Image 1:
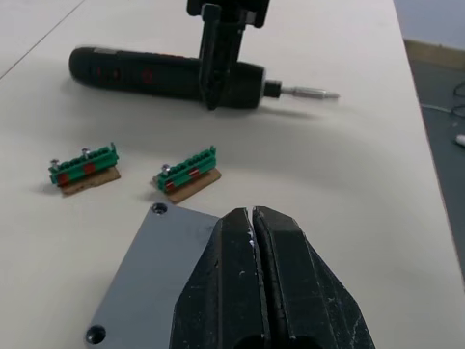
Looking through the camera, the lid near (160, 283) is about 16.1cm away.
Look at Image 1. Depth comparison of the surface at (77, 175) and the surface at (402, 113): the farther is the surface at (402, 113).
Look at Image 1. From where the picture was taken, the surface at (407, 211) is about 28.3cm away.
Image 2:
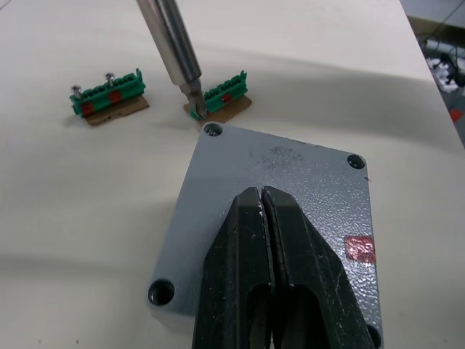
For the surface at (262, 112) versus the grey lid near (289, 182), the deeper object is the surface at (262, 112).
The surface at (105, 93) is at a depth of 18.3cm.
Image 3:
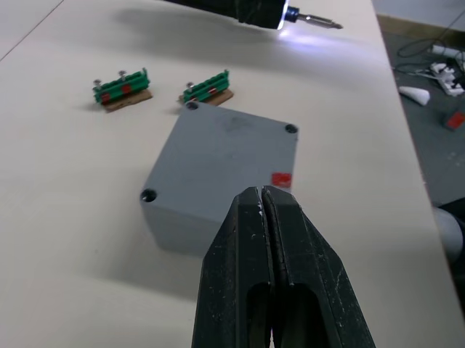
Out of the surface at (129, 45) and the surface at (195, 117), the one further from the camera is the surface at (129, 45).
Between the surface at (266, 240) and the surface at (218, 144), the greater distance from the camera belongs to the surface at (218, 144).
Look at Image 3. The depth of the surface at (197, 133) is 16.7cm.
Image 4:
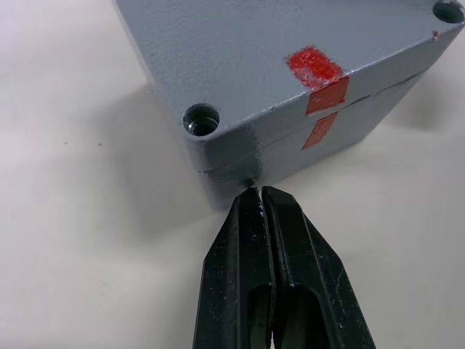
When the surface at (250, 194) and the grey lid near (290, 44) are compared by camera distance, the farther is the surface at (250, 194).
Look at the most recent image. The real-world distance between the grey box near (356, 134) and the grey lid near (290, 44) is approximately 4.7cm.
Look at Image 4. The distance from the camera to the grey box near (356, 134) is 10.1cm.
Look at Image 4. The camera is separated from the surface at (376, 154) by 11.7cm.
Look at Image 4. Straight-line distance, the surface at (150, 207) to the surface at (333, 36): 8.6cm.
